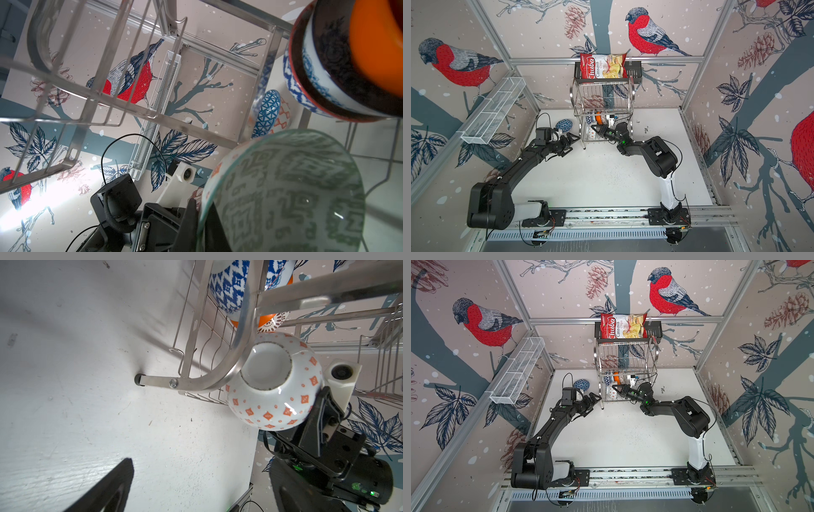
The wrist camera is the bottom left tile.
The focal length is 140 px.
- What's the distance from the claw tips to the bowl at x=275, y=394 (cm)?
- About 9.2 cm from the bowl at x=275, y=394.
